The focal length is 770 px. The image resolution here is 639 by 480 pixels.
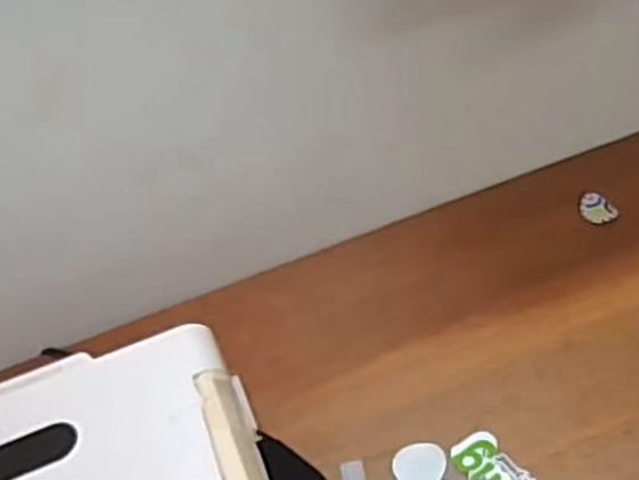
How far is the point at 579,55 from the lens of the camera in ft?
3.639

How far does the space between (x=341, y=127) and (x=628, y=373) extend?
0.518 metres

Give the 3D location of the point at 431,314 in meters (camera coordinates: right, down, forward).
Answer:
(0.150, 0.099, 1.010)

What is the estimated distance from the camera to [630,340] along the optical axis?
35.95 inches

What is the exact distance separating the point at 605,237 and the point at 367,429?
0.436m

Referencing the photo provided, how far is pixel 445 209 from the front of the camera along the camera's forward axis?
1.147 meters

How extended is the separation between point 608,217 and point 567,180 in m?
0.105

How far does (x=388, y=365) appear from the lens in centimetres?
97.2

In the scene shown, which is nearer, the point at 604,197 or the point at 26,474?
the point at 26,474

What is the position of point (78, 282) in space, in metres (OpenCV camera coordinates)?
(-0.308, 0.058, 1.063)

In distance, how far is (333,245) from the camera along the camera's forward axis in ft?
3.823

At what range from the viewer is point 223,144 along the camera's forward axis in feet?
3.464

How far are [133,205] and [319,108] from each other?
10.92 inches

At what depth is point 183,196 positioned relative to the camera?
1.062m

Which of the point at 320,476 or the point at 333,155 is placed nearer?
the point at 320,476

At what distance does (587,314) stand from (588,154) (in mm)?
326

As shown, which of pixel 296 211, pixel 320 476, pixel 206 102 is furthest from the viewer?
pixel 296 211

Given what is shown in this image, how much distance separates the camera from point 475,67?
43.69 inches

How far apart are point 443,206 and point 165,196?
396mm

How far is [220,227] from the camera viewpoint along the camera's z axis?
1104 mm

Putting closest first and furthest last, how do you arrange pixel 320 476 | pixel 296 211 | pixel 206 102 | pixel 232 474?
pixel 232 474
pixel 320 476
pixel 206 102
pixel 296 211

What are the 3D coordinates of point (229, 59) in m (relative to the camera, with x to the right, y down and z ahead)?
(-0.107, -0.224, 1.016)

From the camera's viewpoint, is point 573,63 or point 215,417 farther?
point 573,63
